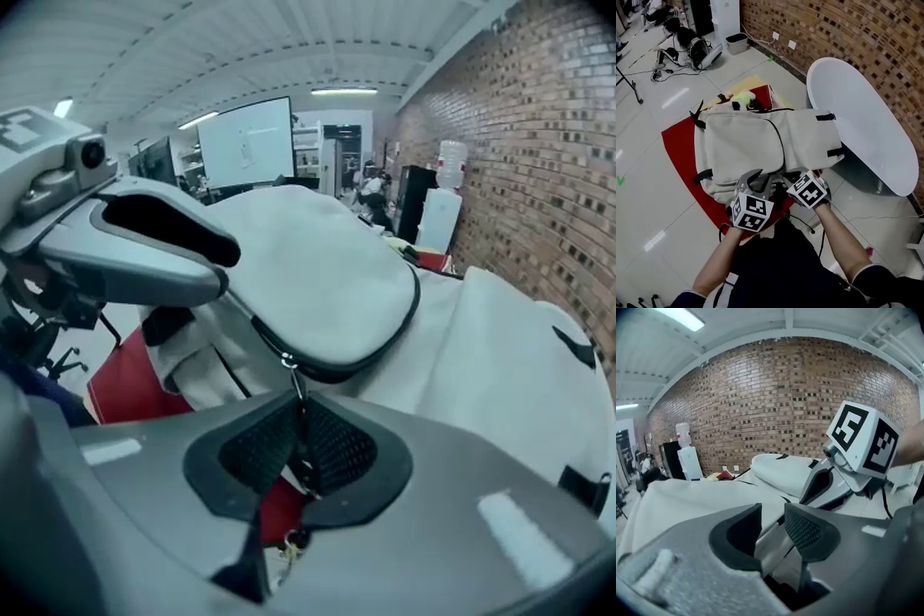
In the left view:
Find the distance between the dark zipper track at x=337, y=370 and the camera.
Its depth is about 151 millimeters.
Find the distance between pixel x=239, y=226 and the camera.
Its depth is about 204 millimeters.
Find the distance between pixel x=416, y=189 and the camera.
Its depth is about 1666 millimeters.
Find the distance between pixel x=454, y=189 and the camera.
Its depth is about 1157 millimeters.
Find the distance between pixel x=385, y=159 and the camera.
Its depth is about 3131 millimeters.
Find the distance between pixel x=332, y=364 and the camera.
Its depth is about 151 millimeters.
